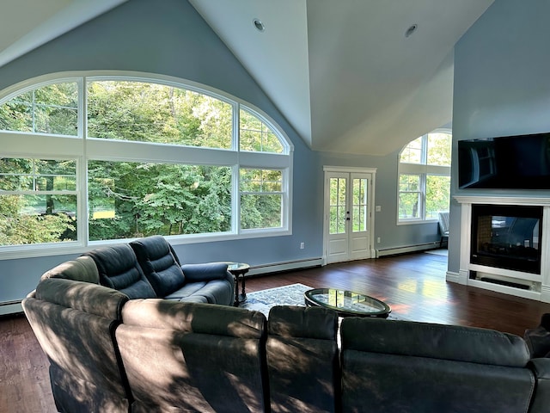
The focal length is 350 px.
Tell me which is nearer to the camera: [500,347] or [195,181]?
[500,347]

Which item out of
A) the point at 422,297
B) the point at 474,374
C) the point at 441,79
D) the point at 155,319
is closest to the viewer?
the point at 474,374

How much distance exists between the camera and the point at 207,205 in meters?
5.66

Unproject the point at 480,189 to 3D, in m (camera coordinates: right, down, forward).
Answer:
(3.30, -0.27, 5.55)

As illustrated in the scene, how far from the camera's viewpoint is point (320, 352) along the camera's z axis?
147 cm

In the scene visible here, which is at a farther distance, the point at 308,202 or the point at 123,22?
the point at 308,202

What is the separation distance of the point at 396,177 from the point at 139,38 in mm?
6162

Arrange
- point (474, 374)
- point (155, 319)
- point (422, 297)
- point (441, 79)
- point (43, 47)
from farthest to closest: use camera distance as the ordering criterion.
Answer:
1. point (441, 79)
2. point (422, 297)
3. point (43, 47)
4. point (155, 319)
5. point (474, 374)

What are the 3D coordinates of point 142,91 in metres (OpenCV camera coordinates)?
(-1.90, -1.64, 4.95)

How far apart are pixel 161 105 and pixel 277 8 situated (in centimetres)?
214

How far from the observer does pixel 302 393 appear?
153 cm

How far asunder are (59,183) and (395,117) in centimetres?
575

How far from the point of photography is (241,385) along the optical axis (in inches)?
63.0

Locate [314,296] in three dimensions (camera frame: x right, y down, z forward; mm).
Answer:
(432, 970, 3740)

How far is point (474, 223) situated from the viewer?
5656 millimetres

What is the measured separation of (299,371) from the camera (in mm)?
1507

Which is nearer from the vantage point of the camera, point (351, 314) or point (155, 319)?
point (155, 319)

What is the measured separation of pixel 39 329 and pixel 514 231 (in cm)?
602

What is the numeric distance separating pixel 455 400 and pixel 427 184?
850 centimetres

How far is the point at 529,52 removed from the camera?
4.93 m

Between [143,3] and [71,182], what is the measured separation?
264 cm

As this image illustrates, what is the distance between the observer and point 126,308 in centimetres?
183

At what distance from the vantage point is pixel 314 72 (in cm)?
488
